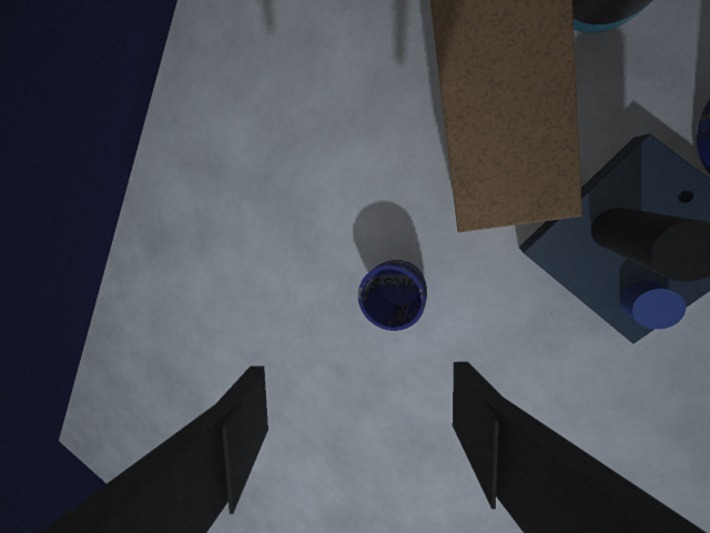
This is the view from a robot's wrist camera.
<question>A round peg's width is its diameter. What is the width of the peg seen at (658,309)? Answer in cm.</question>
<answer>2.3</answer>
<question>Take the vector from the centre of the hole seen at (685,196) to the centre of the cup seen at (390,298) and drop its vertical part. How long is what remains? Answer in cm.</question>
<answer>16.5</answer>
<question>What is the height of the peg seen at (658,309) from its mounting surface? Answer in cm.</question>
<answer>1.6</answer>
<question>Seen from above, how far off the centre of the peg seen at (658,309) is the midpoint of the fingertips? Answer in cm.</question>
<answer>13.2</answer>
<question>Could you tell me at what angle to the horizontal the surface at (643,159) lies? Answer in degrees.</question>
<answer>0</answer>
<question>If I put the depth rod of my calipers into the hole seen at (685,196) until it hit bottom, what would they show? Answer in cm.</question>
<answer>1.0</answer>
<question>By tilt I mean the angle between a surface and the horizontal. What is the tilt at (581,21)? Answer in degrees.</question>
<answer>90</answer>
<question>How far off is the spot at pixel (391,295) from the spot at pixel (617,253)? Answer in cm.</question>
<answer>13.8</answer>
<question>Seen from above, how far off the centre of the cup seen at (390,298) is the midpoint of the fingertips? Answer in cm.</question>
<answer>1.2</answer>
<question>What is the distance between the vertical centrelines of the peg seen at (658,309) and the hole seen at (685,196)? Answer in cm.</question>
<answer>5.8</answer>
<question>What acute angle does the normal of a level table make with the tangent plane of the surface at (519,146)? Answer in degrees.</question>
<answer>90</answer>
